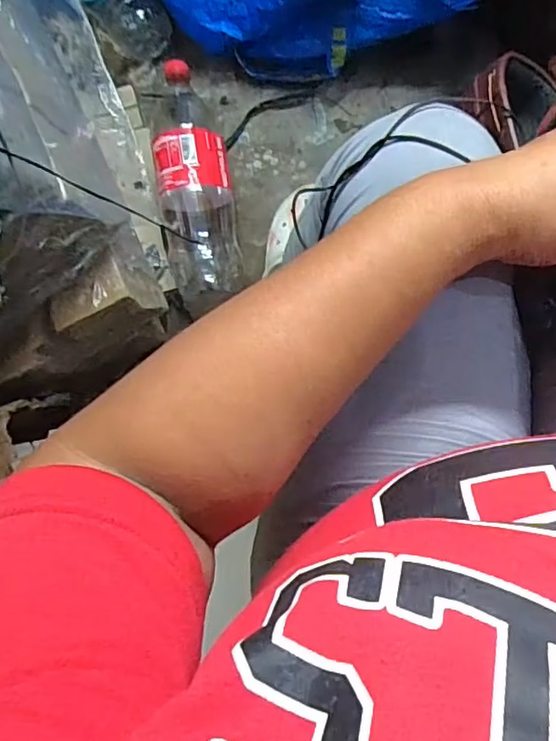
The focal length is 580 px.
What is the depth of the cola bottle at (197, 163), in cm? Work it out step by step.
Opposite edges: (173, 59), (212, 292)
True size: about 30.8 cm
Apparent size = sqrt((212 - 173)^2 + (292 - 59)^2) = 236 px
Depth = focal length * true size / apparent size = 580 * 30.8 / 236 = 75.7 cm
